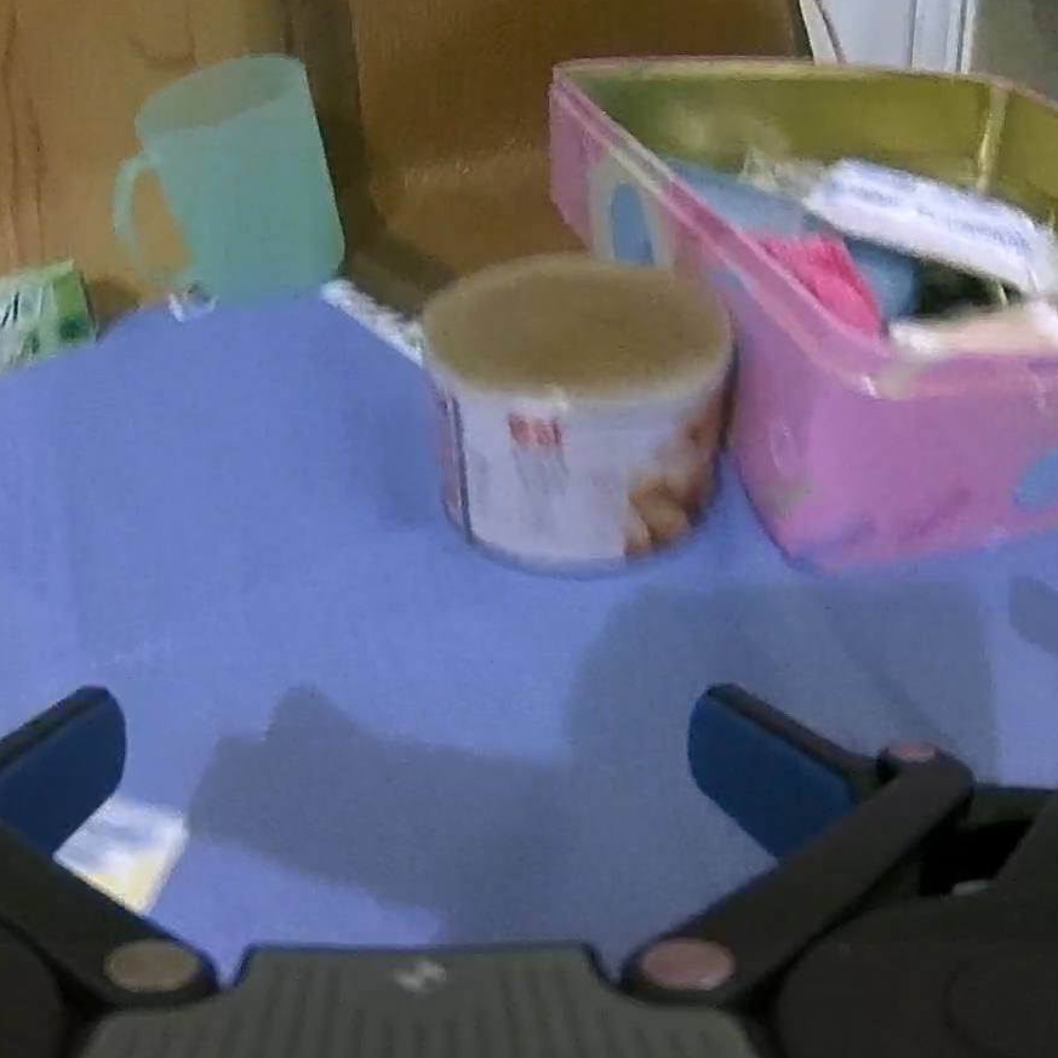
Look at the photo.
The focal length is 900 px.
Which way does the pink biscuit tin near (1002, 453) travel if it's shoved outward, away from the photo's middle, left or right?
right

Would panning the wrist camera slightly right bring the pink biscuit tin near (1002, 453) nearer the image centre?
yes

